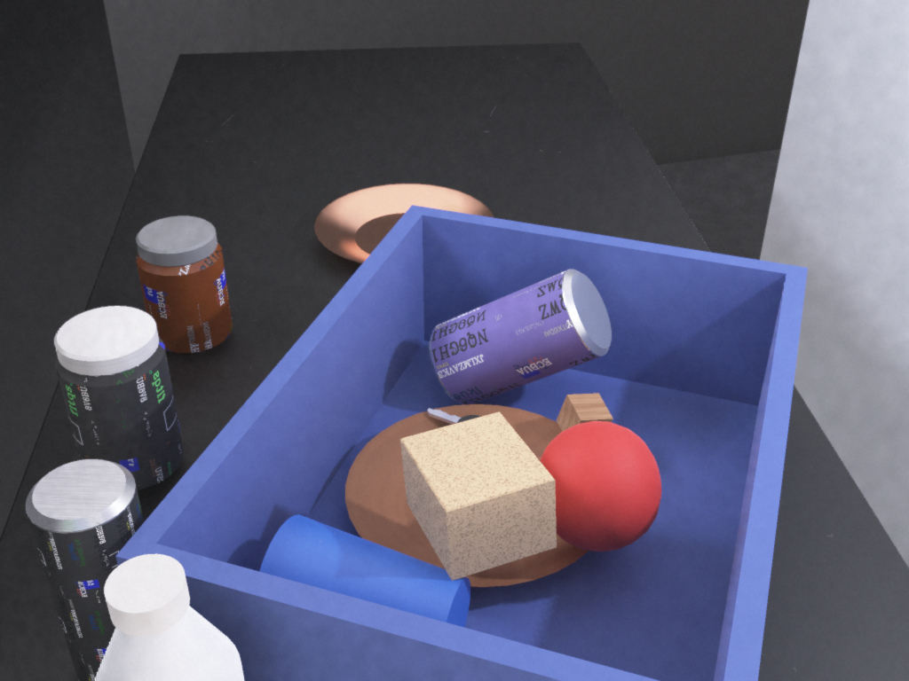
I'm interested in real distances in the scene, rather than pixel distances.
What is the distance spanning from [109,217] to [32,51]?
0.33 meters

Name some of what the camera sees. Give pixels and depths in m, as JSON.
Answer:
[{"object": "can", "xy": [520, 338], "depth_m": 0.724}, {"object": "jar", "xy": [120, 392], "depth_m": 0.660}]

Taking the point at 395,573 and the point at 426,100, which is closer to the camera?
the point at 395,573

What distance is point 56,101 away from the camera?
1183mm

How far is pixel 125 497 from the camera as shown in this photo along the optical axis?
20.28 inches

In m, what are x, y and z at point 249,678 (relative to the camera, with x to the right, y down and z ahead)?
(-0.102, 0.170, 0.517)

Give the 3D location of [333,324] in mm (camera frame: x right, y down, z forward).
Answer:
(-78, -10, 669)

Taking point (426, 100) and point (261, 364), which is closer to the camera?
point (261, 364)

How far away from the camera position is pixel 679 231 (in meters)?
1.03

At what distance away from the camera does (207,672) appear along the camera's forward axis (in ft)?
1.34

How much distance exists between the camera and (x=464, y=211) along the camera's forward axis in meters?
1.04

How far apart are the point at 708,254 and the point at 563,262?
10.7 cm

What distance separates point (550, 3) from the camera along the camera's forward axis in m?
2.98

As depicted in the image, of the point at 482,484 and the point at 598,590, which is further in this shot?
the point at 598,590

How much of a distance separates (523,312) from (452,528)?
0.22m

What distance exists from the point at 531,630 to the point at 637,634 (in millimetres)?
63

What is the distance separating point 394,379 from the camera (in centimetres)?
80.8

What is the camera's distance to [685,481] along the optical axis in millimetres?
718
